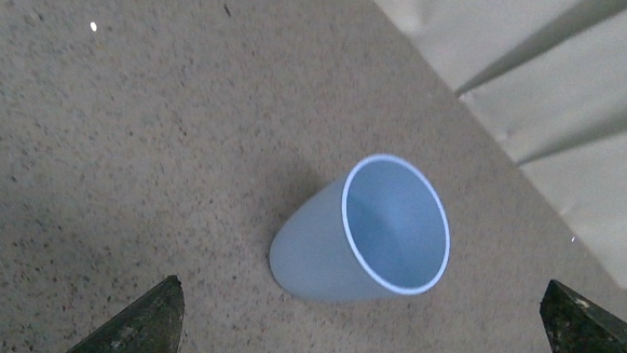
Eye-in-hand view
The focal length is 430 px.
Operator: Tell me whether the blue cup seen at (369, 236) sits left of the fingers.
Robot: No
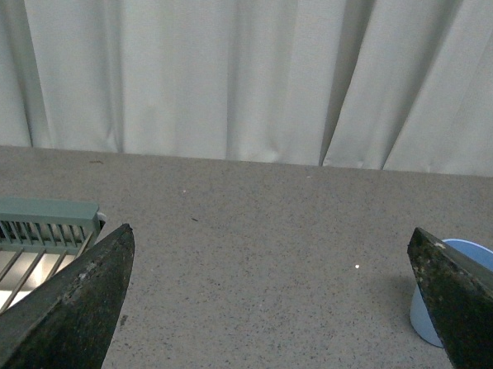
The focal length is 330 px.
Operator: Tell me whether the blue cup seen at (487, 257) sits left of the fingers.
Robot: No
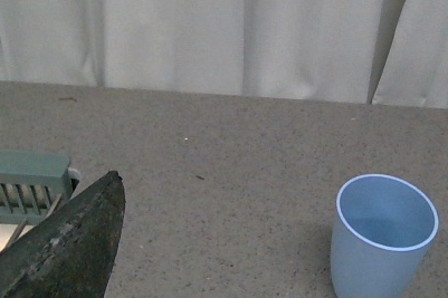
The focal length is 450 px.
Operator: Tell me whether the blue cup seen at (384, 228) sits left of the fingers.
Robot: No
